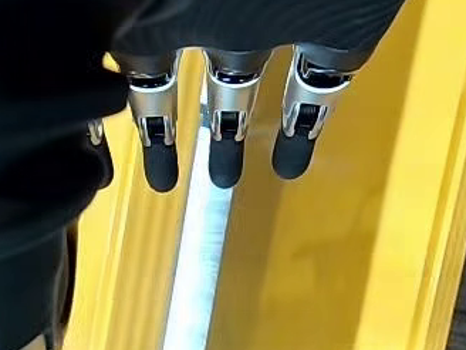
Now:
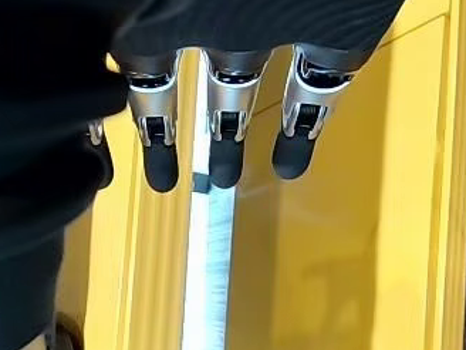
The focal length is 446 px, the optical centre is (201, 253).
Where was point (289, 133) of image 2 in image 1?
on the gripper
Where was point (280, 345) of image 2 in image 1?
[274, 279]
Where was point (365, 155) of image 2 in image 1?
[388, 85]
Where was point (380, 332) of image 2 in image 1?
[377, 268]
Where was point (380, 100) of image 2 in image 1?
[412, 25]
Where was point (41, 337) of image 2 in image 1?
on the gripper
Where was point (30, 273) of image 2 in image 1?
on the gripper
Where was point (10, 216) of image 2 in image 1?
on the gripper
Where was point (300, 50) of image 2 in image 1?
on the gripper
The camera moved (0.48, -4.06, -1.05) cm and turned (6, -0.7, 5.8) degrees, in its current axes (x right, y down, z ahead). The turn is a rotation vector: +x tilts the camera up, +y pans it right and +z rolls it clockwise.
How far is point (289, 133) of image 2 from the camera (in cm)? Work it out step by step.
Match in image 1: it moves with the camera, so can't triangulate
Depth ≈ 15.1 cm
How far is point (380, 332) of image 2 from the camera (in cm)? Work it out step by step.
Match in image 1: (377, 268)
Lens distortion: small
Without the rotation = (377, 268) rotated by (-6, 0.7, -5.8) degrees = (388, 297)
Disparity in y = 297 - 332 = -35 px
Pixels from centre = 297 - 253 = 44 px
Depth = (focal length * move down - pixels from centre * move ahead) / disparity = (446 * (-4.06) - 44 * (-1.05)) / (-35) = (-1810.76 - (-46.2)) / (-35) = -1764.56 / (-35) = 50.4 cm
